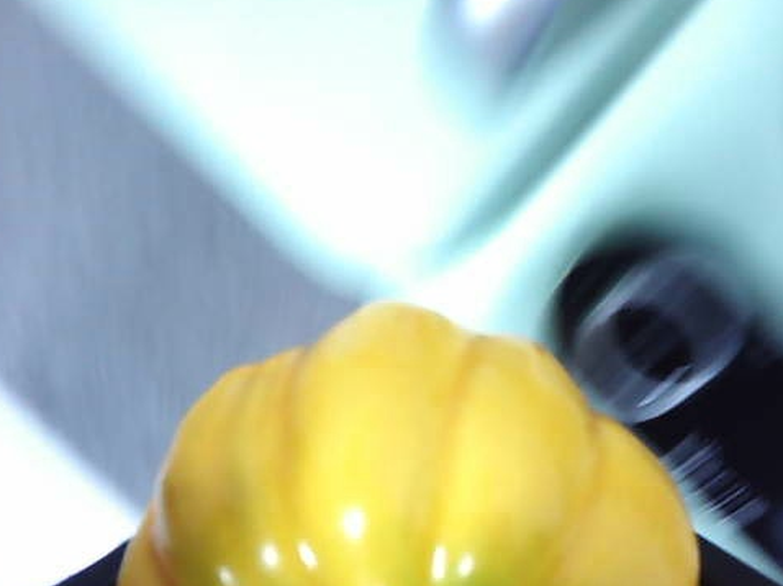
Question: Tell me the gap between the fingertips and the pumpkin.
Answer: Around 5 cm, I'd say.

